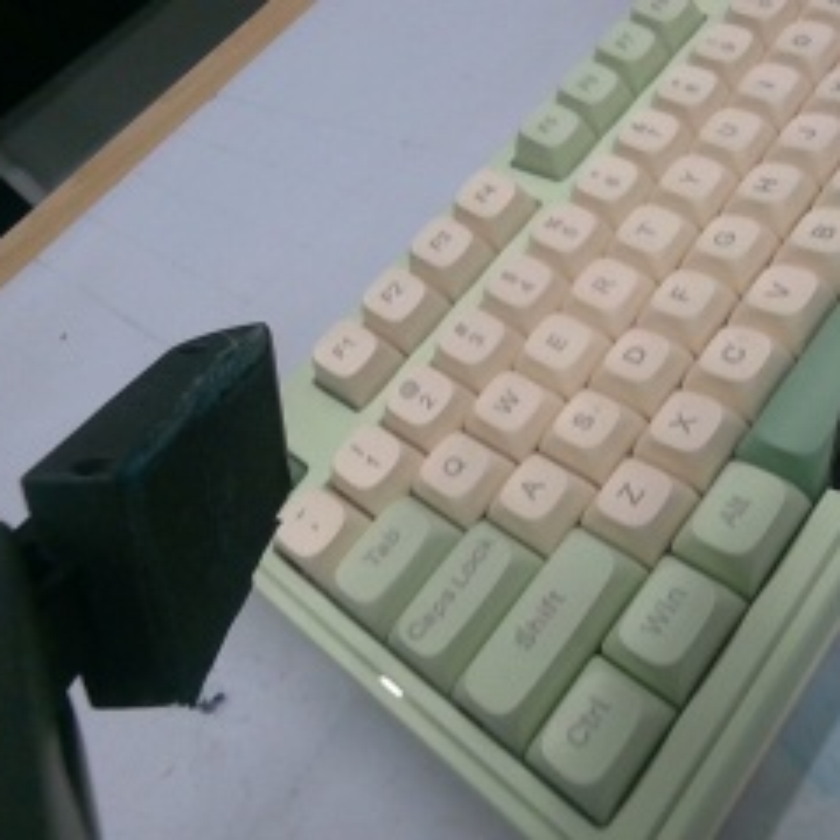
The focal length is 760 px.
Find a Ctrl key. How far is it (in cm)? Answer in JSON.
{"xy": [607, 726], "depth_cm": 12.8}
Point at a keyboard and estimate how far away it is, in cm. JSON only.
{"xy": [568, 558], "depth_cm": 14.7}
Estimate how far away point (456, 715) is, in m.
0.143
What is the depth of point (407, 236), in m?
0.269
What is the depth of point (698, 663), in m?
0.132
